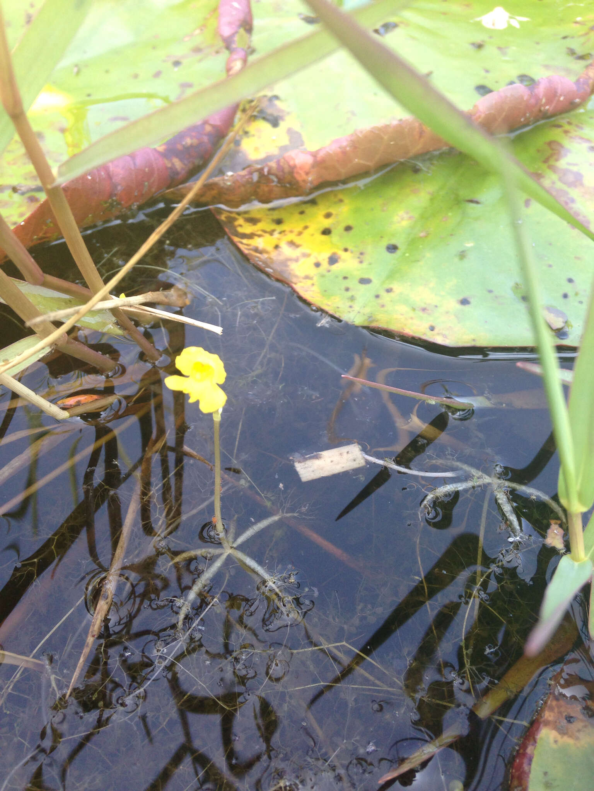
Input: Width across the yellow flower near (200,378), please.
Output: 0.015 m
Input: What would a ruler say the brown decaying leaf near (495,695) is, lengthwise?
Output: 0.074 m
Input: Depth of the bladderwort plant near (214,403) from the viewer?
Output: 0.145 m
